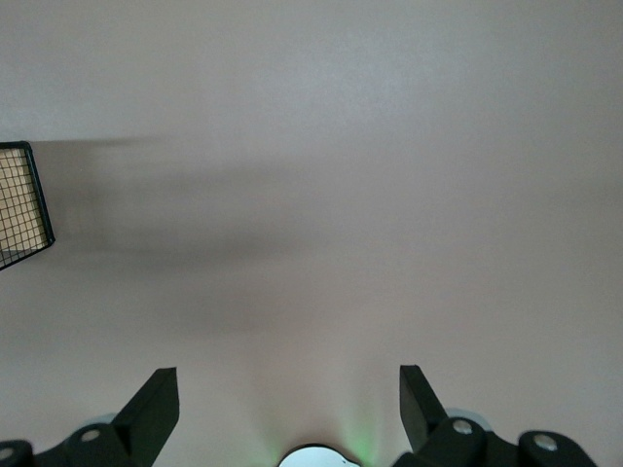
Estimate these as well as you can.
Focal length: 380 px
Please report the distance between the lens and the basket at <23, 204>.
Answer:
21.6 inches
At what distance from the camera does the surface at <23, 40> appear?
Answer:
20.0 inches
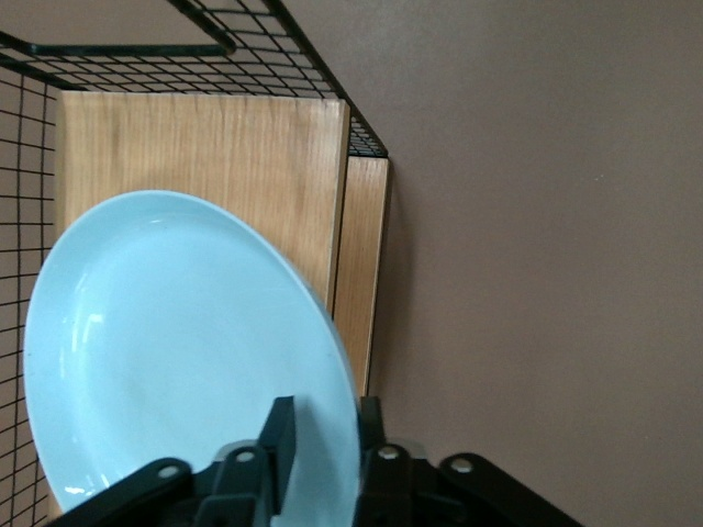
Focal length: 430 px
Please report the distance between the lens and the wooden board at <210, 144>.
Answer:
7.7 inches
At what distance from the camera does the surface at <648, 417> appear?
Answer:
12.3 inches
